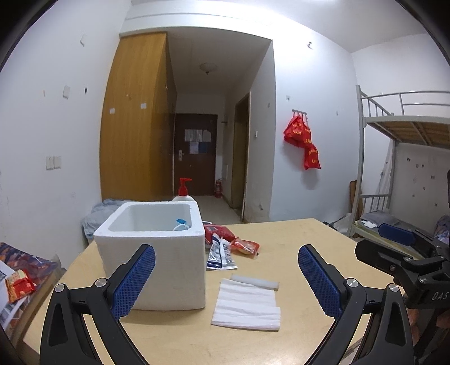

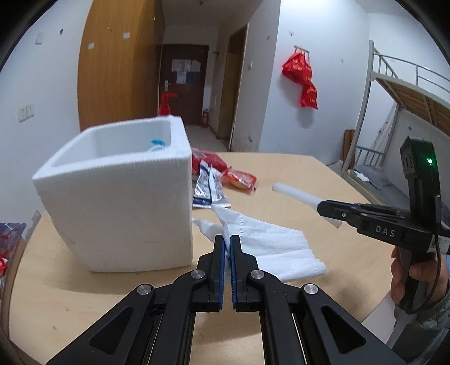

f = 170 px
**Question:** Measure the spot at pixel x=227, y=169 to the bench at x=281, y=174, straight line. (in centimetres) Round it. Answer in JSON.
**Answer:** {"estimate_cm": 18}

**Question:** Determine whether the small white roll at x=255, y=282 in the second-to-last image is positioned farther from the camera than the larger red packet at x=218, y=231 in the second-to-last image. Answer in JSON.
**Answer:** {"estimate": false}

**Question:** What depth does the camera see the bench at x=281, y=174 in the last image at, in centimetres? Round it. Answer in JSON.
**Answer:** {"estimate_cm": 49}

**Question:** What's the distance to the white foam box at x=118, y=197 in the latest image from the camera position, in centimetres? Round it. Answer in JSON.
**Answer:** {"estimate_cm": 13}

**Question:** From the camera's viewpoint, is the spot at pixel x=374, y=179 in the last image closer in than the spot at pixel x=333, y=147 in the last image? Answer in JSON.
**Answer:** {"estimate": true}

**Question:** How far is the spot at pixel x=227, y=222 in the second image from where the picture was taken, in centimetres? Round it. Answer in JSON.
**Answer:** {"estimate_cm": 14}

